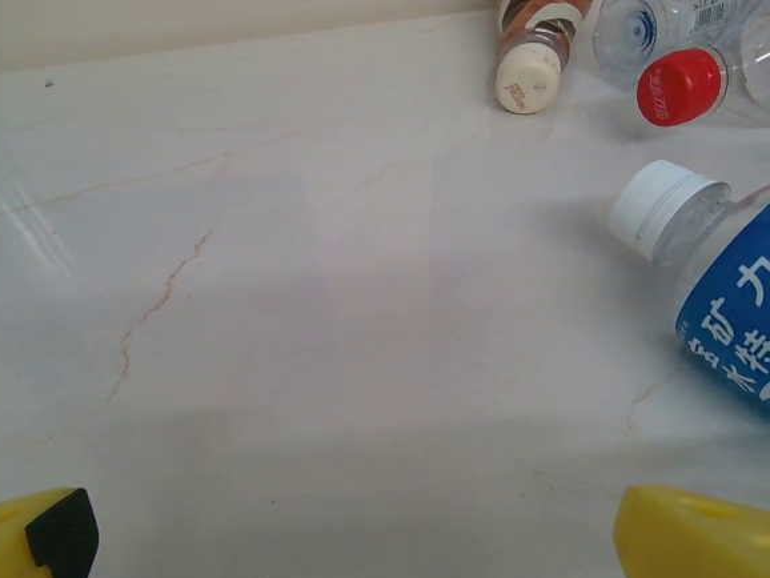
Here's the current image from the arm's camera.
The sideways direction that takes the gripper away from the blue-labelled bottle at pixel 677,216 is left.
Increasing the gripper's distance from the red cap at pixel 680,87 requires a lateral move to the left.
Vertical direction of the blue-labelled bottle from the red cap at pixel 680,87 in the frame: down
